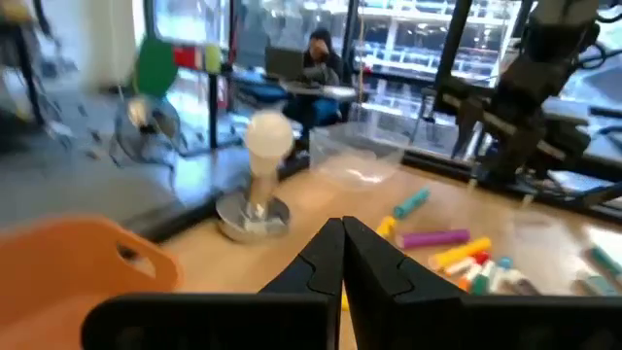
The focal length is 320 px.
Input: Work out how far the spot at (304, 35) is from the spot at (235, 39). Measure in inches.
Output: ~31.2 in
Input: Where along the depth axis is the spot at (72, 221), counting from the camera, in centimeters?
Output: ~25.9 cm
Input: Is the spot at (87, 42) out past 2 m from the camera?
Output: yes
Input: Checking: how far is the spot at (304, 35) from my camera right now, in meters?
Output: ~3.552 m
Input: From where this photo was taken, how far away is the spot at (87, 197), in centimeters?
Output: ~203.6 cm
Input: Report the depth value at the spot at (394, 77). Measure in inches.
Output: ~130.8 in
